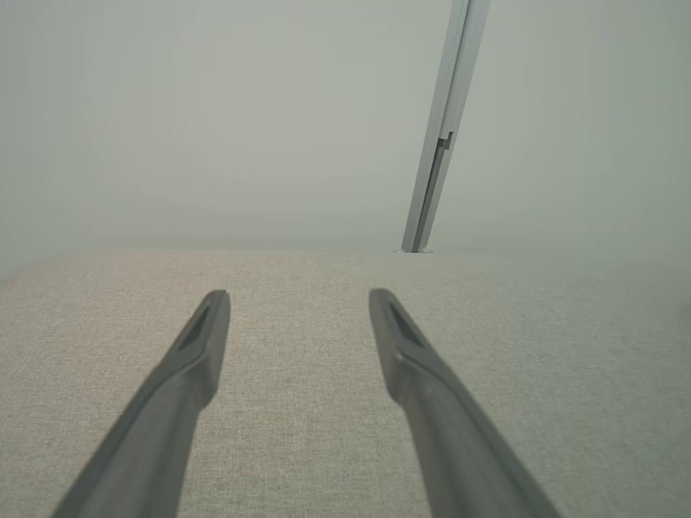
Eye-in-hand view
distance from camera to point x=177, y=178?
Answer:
Approximately 27.3 in
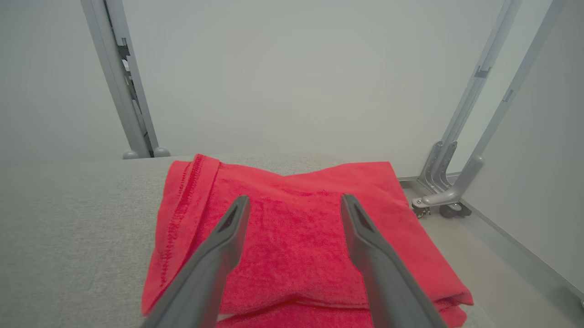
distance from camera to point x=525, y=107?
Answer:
Approximately 20.7 in
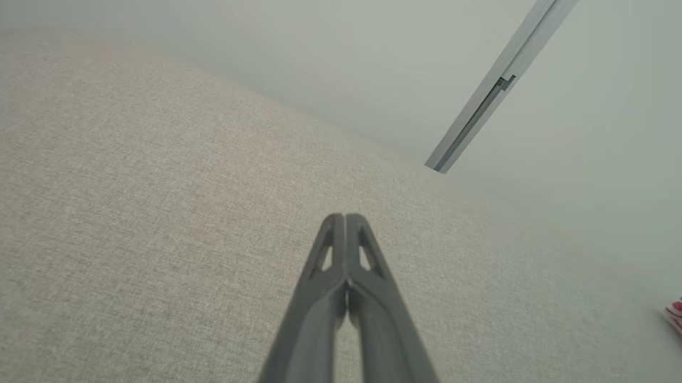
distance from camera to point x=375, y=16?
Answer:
Approximately 26.2 in
